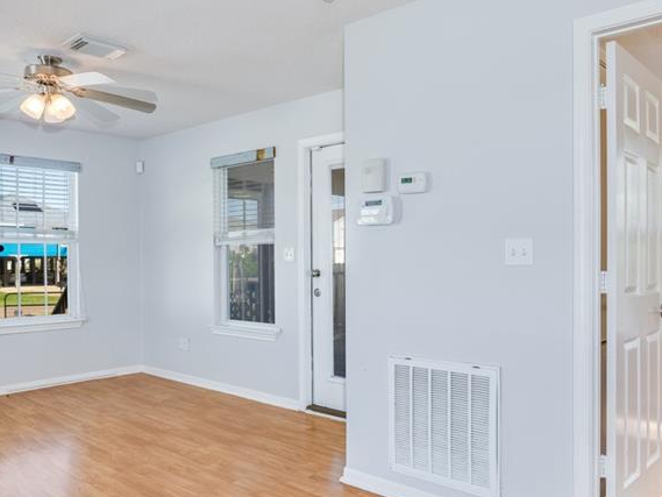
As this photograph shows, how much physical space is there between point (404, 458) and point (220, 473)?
114cm

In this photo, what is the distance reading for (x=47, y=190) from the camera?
5724 mm

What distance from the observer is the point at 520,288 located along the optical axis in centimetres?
265

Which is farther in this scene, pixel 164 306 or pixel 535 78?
pixel 164 306

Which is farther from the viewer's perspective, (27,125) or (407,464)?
(27,125)

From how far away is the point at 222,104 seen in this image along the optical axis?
5.01m

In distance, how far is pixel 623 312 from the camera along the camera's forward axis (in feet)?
8.58

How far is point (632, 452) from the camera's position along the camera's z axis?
2718mm

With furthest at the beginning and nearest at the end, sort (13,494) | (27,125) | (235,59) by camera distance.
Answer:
1. (27,125)
2. (235,59)
3. (13,494)

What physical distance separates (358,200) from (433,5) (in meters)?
1.05

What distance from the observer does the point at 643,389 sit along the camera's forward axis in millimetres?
2890

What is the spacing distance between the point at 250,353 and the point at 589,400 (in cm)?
338

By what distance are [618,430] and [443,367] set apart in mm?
782

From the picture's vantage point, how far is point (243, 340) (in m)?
5.37

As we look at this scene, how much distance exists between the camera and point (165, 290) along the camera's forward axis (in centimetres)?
617

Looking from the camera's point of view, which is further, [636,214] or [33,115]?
[33,115]

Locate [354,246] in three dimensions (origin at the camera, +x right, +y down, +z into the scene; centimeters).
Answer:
(12, -1, 324)

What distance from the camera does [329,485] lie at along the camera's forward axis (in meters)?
3.24

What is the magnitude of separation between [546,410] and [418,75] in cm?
171

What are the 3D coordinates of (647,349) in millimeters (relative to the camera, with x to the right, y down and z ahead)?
(1560, 500, 2945)

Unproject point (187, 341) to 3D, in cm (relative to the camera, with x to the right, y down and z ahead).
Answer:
(-146, 94, 590)

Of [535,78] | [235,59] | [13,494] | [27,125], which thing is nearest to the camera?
[535,78]

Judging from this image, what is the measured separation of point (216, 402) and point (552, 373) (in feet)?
11.0
